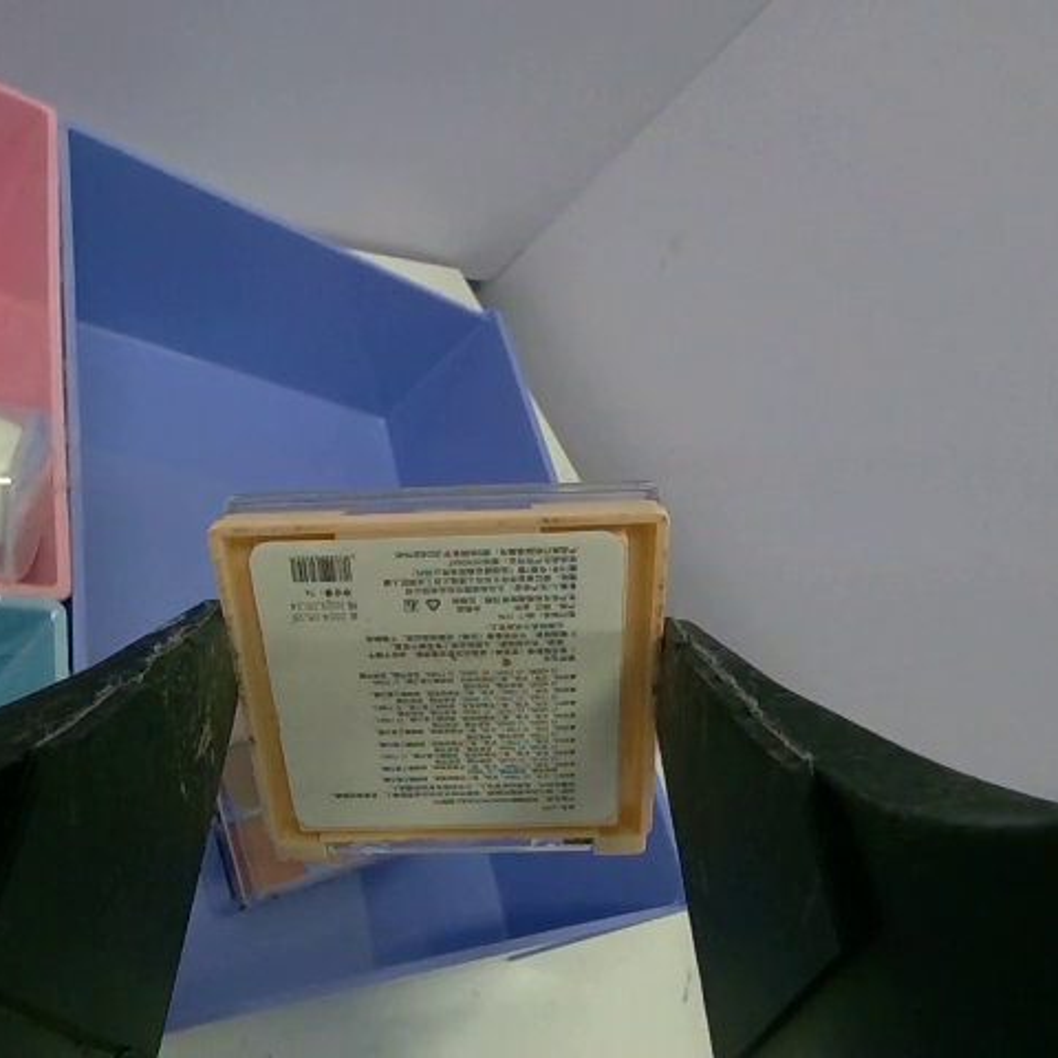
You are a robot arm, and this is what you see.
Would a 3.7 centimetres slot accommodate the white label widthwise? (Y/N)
N
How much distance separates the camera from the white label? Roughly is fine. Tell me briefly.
Looks like 14 centimetres.
